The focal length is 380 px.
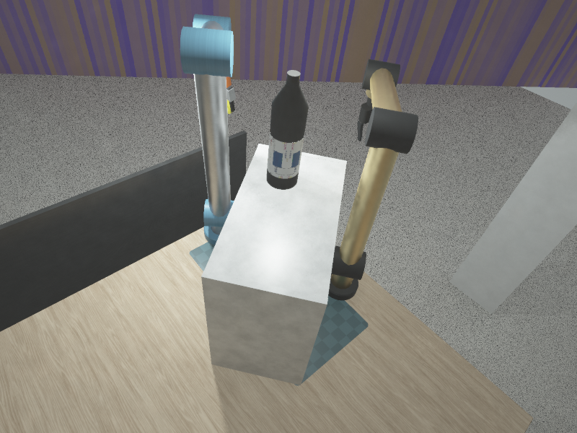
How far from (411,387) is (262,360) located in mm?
476

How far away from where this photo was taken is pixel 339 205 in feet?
3.337

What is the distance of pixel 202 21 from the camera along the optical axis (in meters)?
1.194

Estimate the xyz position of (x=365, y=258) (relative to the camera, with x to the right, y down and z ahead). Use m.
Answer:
(0.254, 0.139, 1.251)

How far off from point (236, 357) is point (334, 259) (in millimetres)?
431

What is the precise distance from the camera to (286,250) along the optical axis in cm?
89.3

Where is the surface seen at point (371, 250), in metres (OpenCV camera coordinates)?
(0.563, 0.227, 2.559)

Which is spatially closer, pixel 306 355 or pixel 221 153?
pixel 306 355

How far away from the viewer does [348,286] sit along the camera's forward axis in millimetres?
1343

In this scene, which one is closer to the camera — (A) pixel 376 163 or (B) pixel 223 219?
(A) pixel 376 163

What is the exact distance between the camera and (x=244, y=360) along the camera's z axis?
3.553 ft

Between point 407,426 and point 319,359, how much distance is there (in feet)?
1.002

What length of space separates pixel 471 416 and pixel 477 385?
10.5cm

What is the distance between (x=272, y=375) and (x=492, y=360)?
155.5 cm

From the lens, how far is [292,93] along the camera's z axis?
85.6 centimetres

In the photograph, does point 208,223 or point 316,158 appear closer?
point 316,158

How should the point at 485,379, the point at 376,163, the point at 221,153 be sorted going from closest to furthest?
the point at 376,163 < the point at 221,153 < the point at 485,379

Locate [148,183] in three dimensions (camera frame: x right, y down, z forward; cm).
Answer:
(-54.5, -12.8, 147.2)

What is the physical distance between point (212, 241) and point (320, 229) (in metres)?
0.630

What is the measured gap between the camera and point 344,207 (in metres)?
2.822

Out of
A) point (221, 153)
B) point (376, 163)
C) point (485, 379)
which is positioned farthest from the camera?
point (485, 379)

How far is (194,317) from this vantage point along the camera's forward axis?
1251 mm

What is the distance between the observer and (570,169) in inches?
64.58
